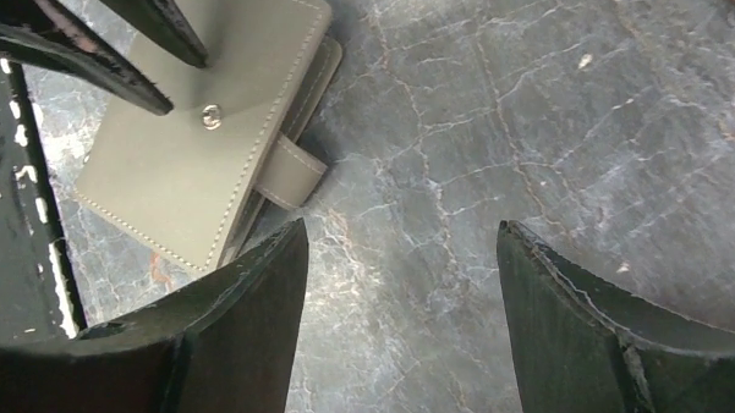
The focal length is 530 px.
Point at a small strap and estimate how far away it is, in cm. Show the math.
Position in the image: (292, 170)
Edge pixels: (273, 201), (303, 150)
Size in the image = √((303 - 273)² + (201 - 150)²) = 59 px
Actual size ≈ 2.1 cm
Depth = focal length × actual size / size in the image = 530 × 2.1 / 59 = 18.9 cm
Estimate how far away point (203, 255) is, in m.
0.180
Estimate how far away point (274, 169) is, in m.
0.184
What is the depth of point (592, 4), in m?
0.183
